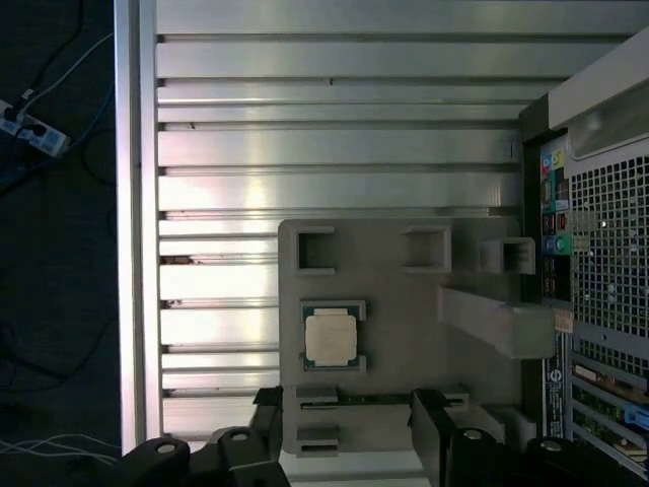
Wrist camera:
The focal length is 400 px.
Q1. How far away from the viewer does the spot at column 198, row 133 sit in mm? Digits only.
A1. 356

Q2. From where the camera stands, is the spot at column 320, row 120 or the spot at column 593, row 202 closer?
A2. spot at column 593, row 202

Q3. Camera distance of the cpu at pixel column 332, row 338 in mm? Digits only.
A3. 339

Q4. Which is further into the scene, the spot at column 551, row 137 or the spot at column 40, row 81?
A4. spot at column 40, row 81

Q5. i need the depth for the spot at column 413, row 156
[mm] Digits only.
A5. 362

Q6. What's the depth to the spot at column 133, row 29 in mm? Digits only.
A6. 354

